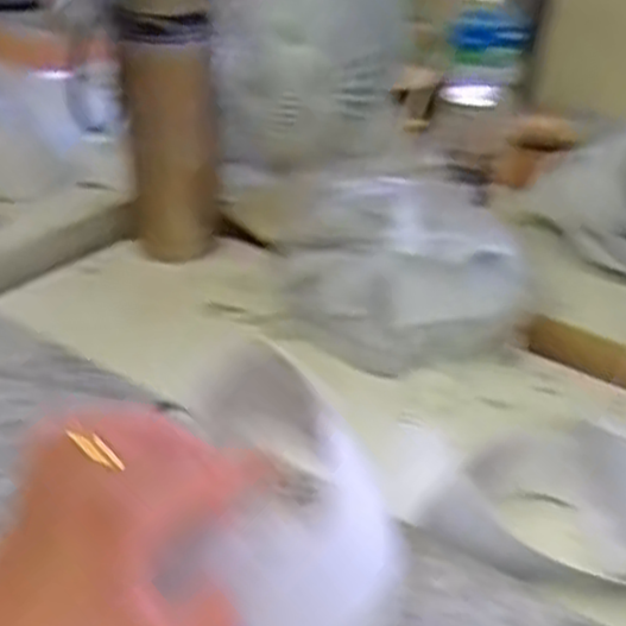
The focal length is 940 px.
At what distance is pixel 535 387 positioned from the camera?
659 mm

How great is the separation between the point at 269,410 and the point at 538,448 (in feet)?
0.512

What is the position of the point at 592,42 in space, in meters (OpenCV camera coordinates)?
(0.249, -0.240, 0.875)

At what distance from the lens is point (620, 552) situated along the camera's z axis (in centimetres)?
49.4

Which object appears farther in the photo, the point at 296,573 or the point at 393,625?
the point at 393,625

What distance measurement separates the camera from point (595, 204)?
0.754 m

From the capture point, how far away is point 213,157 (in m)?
0.837

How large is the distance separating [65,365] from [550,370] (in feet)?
1.112

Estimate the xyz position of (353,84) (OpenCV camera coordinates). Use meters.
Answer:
(0.036, -0.207, 0.885)

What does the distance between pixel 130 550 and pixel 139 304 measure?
44.1cm

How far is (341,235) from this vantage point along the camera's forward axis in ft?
2.240

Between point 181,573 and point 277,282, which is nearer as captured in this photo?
point 181,573

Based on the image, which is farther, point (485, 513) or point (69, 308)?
point (69, 308)

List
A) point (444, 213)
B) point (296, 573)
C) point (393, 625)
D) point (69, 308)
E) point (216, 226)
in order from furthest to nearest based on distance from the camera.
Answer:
point (216, 226) > point (69, 308) > point (444, 213) > point (393, 625) > point (296, 573)

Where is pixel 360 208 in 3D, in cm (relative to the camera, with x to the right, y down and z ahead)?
(3.3, -7.3, 67.8)

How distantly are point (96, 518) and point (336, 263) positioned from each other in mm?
389

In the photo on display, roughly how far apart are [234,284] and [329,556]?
1.260 ft

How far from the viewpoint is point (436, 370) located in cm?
67.0

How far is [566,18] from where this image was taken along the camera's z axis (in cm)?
87.6

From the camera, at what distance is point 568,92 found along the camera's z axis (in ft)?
2.946

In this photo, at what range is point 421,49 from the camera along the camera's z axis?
922 millimetres

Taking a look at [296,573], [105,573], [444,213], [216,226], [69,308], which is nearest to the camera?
[105,573]

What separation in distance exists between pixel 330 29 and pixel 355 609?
569 millimetres
